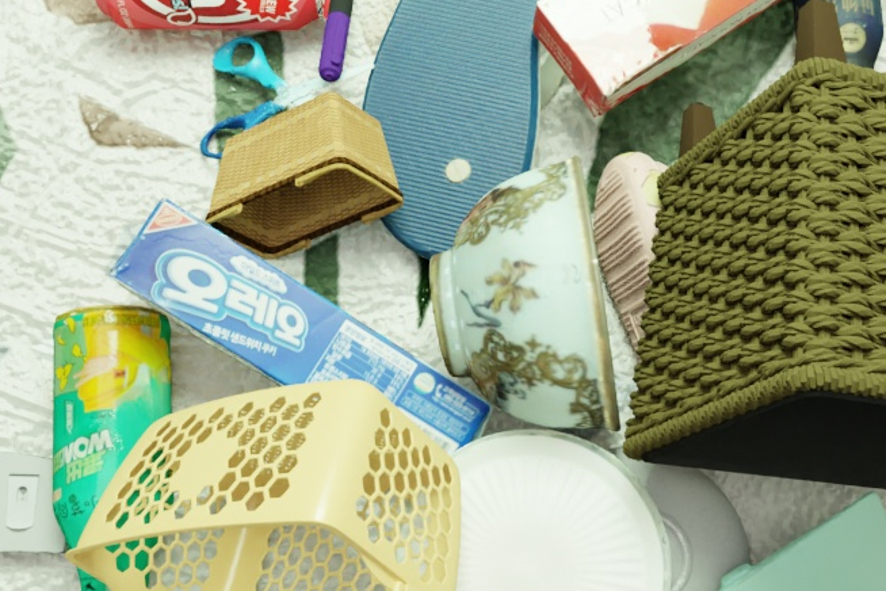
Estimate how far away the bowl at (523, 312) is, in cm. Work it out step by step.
Endpoints: (530, 169), (565, 430)
Real span ≈ 15.1 cm
Apparent span = √((565 − 530)² + (430 − 169)²) = 263 px
Focal length ≈ 1240 px
Distance from the camera = focal length × real span / apparent span = 1240 × 15.1 / 263 = 71.2 cm
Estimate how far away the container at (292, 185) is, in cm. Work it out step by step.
Endpoints: (205, 218), (387, 145)
Real span ≈ 11.9 cm
Apparent span = √((387 − 205)² + (218 − 145)²) = 196 px
Distance from the camera = focal length × real span / apparent span = 1240 × 11.9 / 196 = 75.3 cm
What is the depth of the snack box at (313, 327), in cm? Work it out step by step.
Endpoints: (136, 232), (468, 443)
Real span ≈ 23.0 cm
Apparent span = √((468 − 136)² + (443 − 232)²) = 393 px
Distance from the camera = focal length × real span / apparent span = 1240 × 23.0 / 393 = 72.6 cm
